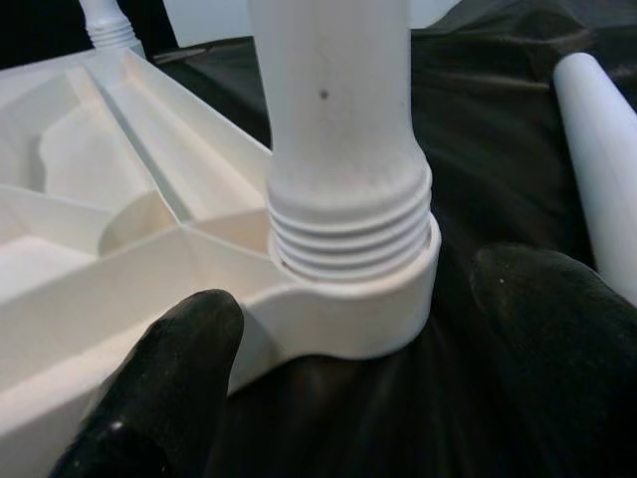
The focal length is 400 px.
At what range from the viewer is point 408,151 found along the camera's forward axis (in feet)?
0.277

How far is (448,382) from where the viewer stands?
0.358ft

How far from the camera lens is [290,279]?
99 mm

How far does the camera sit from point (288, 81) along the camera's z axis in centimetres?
7.5

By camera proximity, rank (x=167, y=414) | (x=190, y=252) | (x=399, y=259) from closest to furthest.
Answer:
(x=167, y=414) → (x=399, y=259) → (x=190, y=252)

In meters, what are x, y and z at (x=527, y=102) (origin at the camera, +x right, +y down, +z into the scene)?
(0.147, -0.094, 0.283)

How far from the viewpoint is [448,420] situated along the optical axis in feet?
0.330

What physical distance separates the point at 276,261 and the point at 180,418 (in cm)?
4.7

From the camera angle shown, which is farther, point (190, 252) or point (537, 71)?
point (537, 71)

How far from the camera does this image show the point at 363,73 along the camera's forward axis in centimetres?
7.2

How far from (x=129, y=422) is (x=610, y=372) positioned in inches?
2.83

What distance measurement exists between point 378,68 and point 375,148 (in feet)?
0.050

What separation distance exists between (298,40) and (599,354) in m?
0.070

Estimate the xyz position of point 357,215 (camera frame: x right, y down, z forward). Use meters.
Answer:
(0.008, -0.004, 0.083)

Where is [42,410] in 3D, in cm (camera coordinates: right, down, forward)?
(-5.8, 3.7, 8.4)

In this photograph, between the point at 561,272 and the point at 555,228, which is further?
the point at 555,228

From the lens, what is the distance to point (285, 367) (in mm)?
118

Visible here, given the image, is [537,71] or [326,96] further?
[537,71]

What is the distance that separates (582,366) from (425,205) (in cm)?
4.0

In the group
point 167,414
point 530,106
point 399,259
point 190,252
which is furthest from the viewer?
point 530,106

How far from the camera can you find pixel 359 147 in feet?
0.261

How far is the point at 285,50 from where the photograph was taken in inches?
2.75
